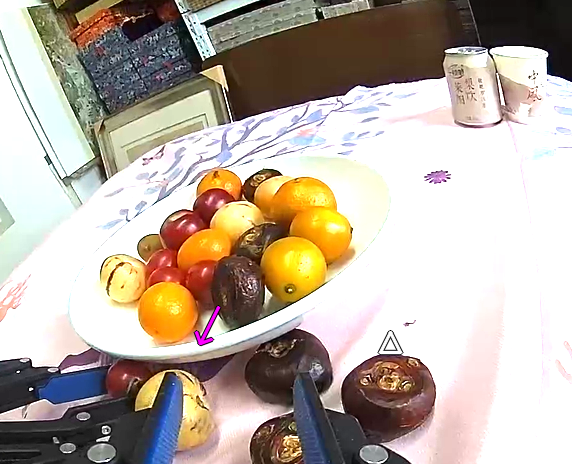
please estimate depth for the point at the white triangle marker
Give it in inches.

7.3 inches.

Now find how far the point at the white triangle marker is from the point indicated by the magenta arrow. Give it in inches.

3.8 inches.

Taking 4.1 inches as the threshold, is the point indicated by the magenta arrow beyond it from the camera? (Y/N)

Y.

